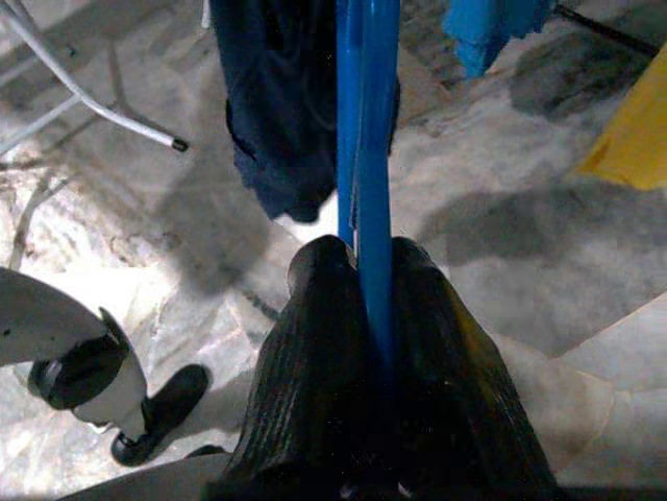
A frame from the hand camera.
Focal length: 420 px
### Estimate how far from the lens the spot at (x=466, y=241) is. Give it in inches.
32.1 inches

### Point to any bar.
(x=365, y=157)

### please estimate depth for the spot at (x=180, y=404)
Give it in inches.
27.7 inches

